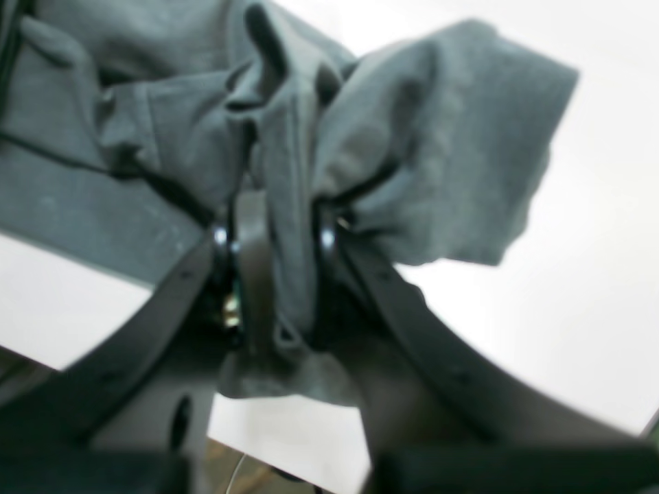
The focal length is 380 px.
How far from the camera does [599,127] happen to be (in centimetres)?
24.5

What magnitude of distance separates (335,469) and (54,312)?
0.637ft

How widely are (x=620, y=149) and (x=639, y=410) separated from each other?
201 millimetres

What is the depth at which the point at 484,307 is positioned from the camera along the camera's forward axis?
0.249 metres

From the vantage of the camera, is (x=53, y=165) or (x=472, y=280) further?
(x=472, y=280)

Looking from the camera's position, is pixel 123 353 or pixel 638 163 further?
pixel 638 163

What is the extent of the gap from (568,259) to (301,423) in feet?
0.654

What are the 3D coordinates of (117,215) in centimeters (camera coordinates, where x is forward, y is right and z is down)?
(15.8, -9.4, -1.4)

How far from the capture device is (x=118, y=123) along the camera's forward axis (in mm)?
145

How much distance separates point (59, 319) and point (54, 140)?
0.296 feet

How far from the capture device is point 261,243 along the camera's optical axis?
0.306ft

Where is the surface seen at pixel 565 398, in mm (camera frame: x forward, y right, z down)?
(286, 166, 108)

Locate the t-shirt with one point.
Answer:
(431, 138)

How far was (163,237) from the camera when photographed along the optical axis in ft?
0.536

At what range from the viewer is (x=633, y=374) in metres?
0.300

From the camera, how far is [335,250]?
9.5cm

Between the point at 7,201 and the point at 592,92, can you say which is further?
the point at 592,92

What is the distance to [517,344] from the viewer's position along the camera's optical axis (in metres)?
0.263
